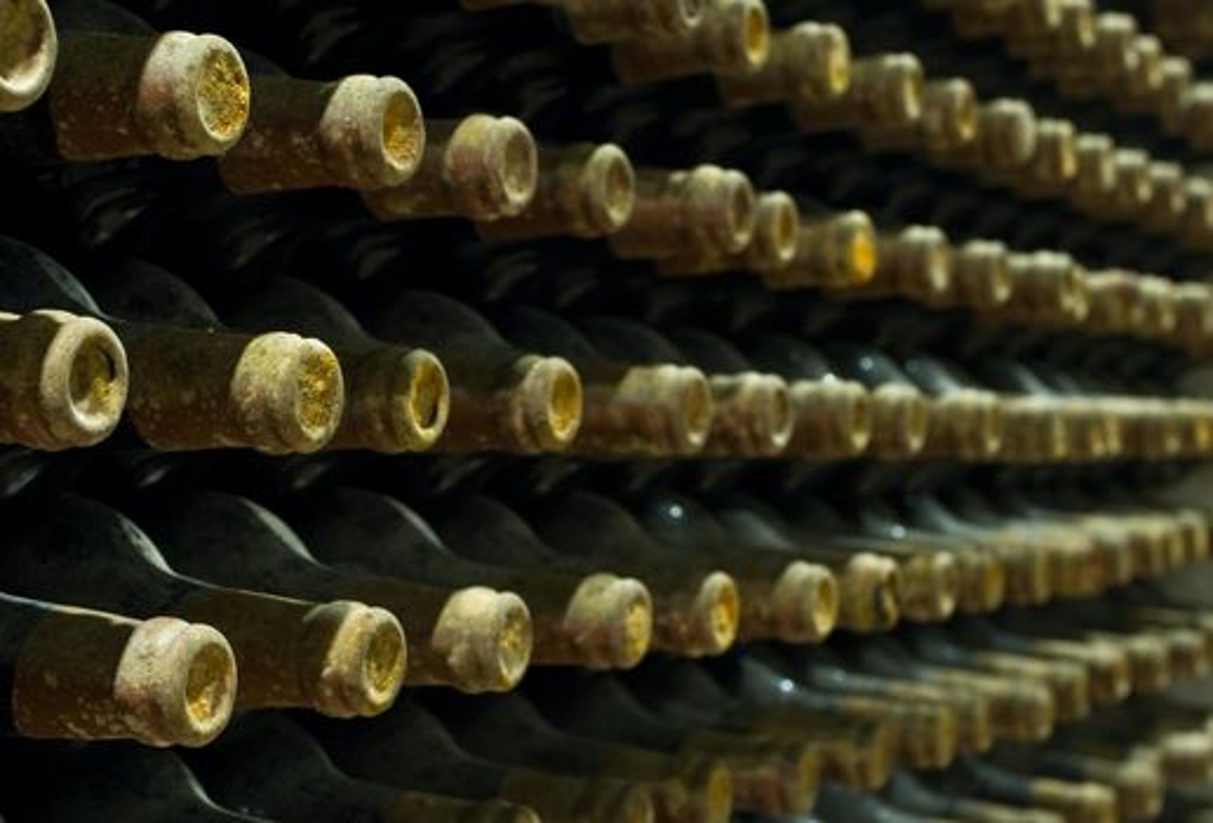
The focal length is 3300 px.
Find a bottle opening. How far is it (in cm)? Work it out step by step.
Pixel: (97, 382)
Endpoints: (97, 431), (99, 335)
Size in pixels = √((99 − 97)² + (431 − 335)²) = 96 px
True size ≈ 2.1 cm
Depth = focal length × true size / size in pixels = 3300 × 2.1 / 96 = 72.2 cm
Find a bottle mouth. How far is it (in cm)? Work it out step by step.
Pixel: (81, 382)
Endpoints: (78, 318), (85, 445)
Size in pixels = √((85 − 78)² + (445 − 318)²) = 127 px
True size ≈ 2.8 cm
Depth = focal length × true size / size in pixels = 3300 × 2.8 / 127 = 72.8 cm
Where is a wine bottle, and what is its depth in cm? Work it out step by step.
Pixel: (287, 567)
Endpoints: (142, 516), (523, 661)
Size in pixels = √((523 − 142)² + (661 − 516)²) = 408 px
True size ≈ 10.5 cm
Depth = focal length × true size / size in pixels = 3300 × 10.5 / 408 = 84.9 cm
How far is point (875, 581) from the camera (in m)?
1.140
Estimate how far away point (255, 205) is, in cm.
86.3
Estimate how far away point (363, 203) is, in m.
0.896
